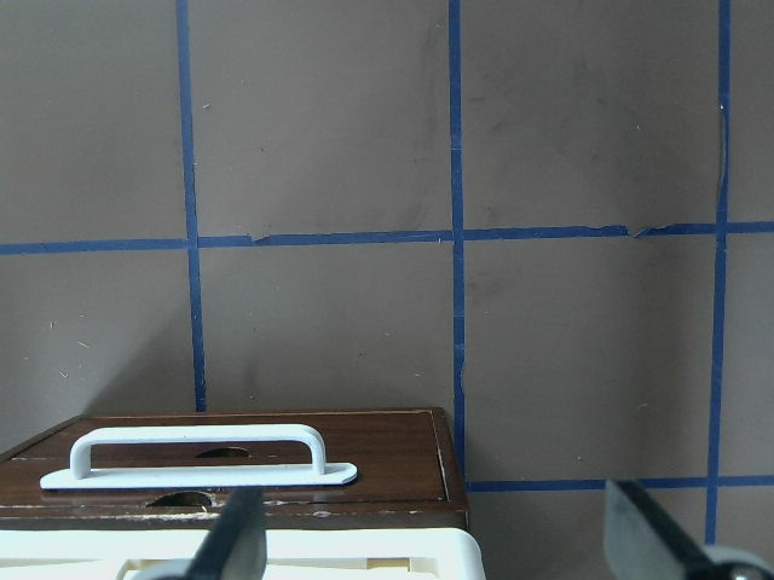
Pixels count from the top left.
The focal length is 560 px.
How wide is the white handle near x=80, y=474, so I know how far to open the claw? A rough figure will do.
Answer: Approx. 38 millimeters.
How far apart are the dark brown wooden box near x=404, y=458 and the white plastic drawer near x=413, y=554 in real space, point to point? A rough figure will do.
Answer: Approx. 109 millimeters.
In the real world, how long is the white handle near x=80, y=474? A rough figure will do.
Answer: Approx. 164 millimeters.
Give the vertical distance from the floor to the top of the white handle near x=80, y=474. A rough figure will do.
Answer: Approx. 170 millimeters.
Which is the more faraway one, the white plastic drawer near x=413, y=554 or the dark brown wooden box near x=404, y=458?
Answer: The dark brown wooden box.
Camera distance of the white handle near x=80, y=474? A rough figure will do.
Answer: Approx. 363 millimeters.
